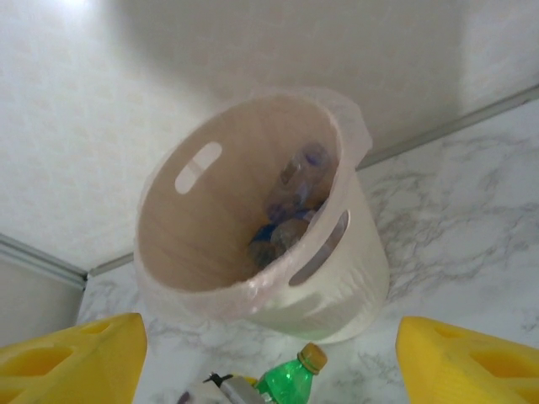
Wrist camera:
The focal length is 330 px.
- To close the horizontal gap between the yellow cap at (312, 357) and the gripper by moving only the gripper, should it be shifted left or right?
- Right.
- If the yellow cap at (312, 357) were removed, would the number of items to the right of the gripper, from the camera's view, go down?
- Yes.
